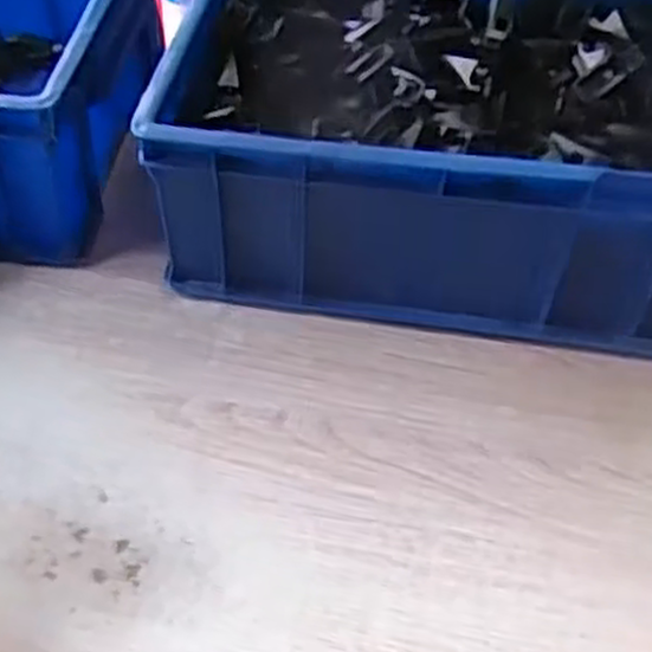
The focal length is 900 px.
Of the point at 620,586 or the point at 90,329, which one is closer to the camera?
the point at 620,586

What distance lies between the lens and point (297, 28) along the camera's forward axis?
2.056 feet

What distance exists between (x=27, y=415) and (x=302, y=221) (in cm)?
19.8

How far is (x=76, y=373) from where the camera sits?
0.536 metres

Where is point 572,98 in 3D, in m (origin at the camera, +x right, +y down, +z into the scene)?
(0.148, -0.136, 0.594)

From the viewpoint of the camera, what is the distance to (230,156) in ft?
1.638

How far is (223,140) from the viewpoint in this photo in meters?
0.495

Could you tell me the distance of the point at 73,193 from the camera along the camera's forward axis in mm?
588

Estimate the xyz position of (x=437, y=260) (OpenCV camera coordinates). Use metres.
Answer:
(0.062, -0.036, 0.535)

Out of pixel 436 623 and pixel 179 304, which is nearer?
pixel 436 623

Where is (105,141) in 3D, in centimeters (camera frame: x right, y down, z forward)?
(-15.5, -12.9, 63.4)

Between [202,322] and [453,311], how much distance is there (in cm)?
15.5

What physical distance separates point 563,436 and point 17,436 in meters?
0.316

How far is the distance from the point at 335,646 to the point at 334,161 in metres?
0.251

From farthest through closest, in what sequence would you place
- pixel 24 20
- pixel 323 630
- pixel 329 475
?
pixel 24 20, pixel 329 475, pixel 323 630

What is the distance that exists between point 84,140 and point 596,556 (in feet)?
1.310

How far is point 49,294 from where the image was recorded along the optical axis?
582 millimetres

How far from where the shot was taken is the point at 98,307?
0.581 m

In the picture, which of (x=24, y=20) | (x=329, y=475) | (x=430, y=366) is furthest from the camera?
(x=24, y=20)

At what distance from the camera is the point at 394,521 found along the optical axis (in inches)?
18.97

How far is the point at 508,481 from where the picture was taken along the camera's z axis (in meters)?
0.506

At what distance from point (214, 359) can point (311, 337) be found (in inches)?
2.45
